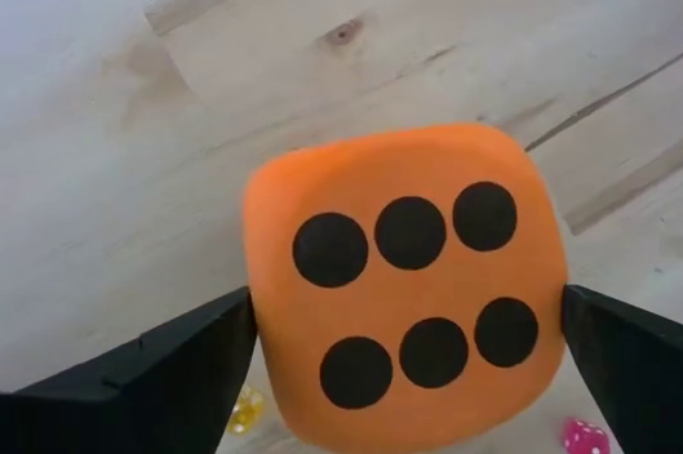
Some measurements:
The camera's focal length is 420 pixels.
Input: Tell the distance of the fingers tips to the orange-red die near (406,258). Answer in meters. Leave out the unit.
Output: 0.017
